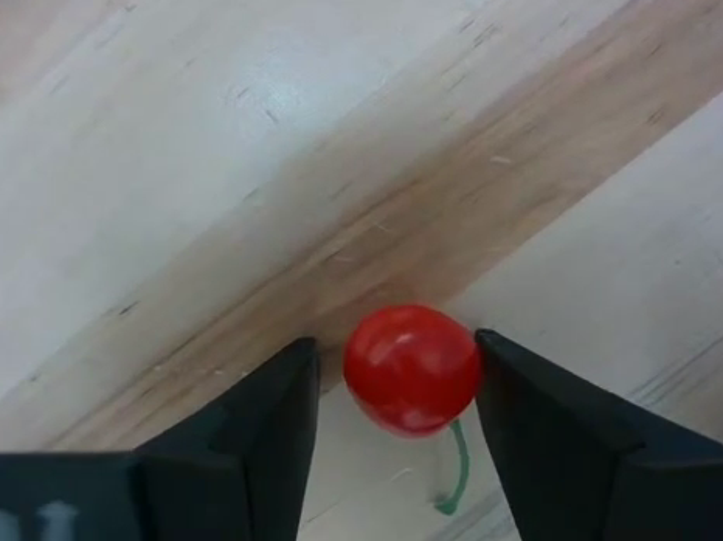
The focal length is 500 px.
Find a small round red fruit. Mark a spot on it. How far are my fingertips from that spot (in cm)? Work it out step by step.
Where the fingertips would meet: at (393, 355), depth ~ 11.0 cm
Small round red fruit: at (411, 368), depth ~ 8.9 cm
Ahead = object depth - fingertip depth = 8.9 - 11.0 = -2.1 cm
Right of the fingertips ~ 0.1 cm
Down from the fingertips ~ -0.1 cm
Straight-line distance = sqrt(ahead**2 + right**2 + down**2) = sqrt((-2.1)**2 + 0.1**2 + (-0.1)**2) = 2.1 cm
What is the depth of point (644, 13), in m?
0.098
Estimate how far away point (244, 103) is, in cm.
9.8
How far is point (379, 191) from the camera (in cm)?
10.1
